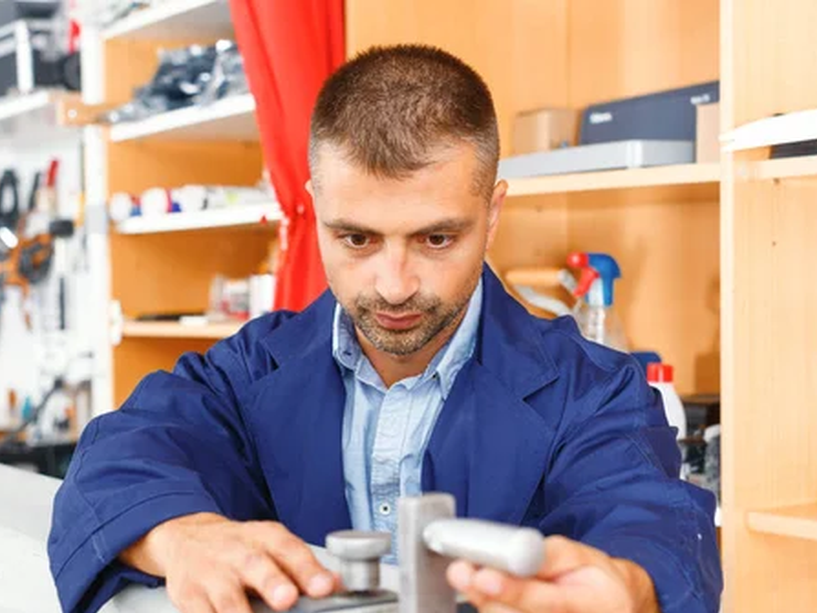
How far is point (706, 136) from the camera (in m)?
1.972
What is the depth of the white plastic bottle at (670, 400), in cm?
211.7
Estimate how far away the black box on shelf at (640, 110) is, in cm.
216.0
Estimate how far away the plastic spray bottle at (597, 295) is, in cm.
235.2
